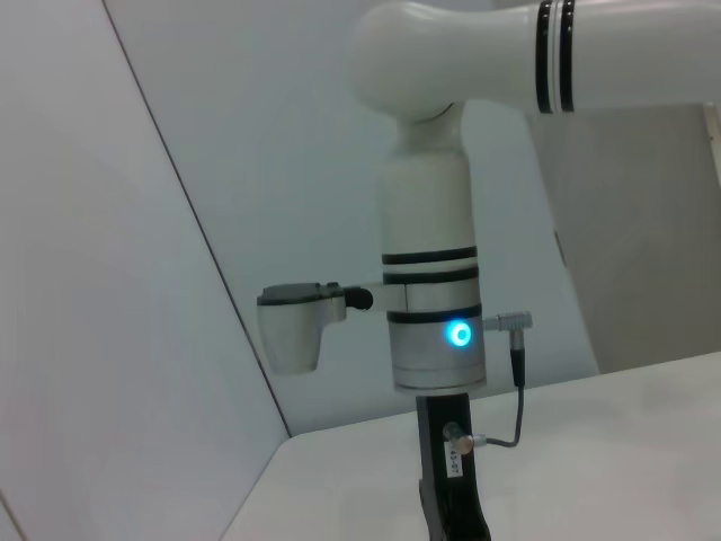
(1) Does the spot at (540, 463) or the spot at (276, 83) sit farther from the camera?
Solution: spot at (276, 83)
(2) Calculate the distance from the spot at (53, 59) to the spot at (368, 402). Use cm.
Solution: 50.1
(3) Who is nearer to the camera, the spot at (570, 313) or the spot at (145, 410)?
Solution: spot at (145, 410)
(4) From where this photo was taken, how far away is the spot at (53, 59), in cm?
Solution: 64.0
